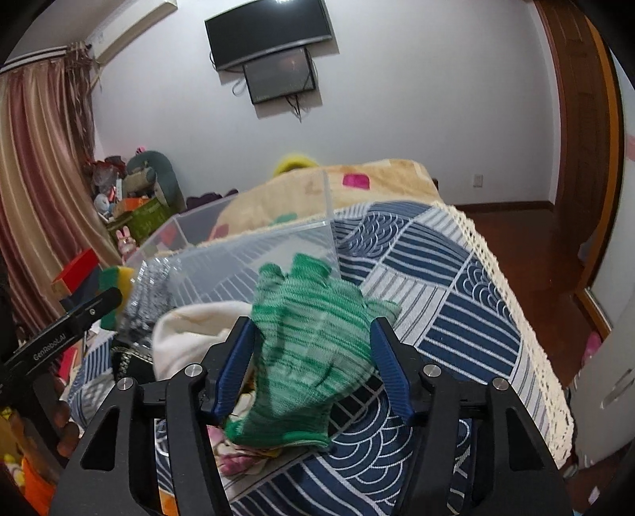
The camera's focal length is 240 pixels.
Question: Which is farther away in this picture, the surface at column 344, row 136 or the surface at column 359, row 445?
Answer: The surface at column 344, row 136

Question: Which is farther away in this picture, the surface at column 134, row 258 or the surface at column 464, row 104?
Answer: The surface at column 464, row 104

Question: Which is farther away in this picture, the surface at column 292, row 458 or the surface at column 418, row 405?
Answer: The surface at column 292, row 458

